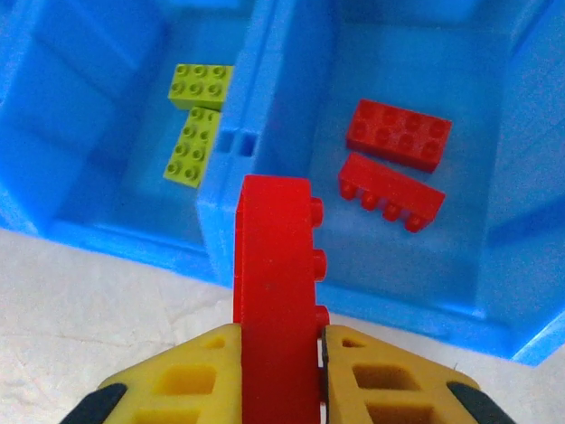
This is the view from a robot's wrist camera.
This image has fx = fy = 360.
(1) The red lego seen at 275,264 or the spot at pixel 61,146, farther from camera?
1: the red lego seen at 275,264
2: the spot at pixel 61,146
Solution: 2
(2) Camera distance of the blue bin seen at 282,74?
1: 26 cm
2: 17 cm
3: 11 cm
4: 39 cm
Solution: 2
(3) Estimate the camera's range to the spot at pixel 530,51.
1: 15 cm
2: 22 cm
Solution: 2
(4) How far is it from the blue bin seen at 282,74 over to the red lego seen at 275,264?
1: 11 cm
2: 33 cm
3: 20 cm
4: 57 cm
Solution: 1
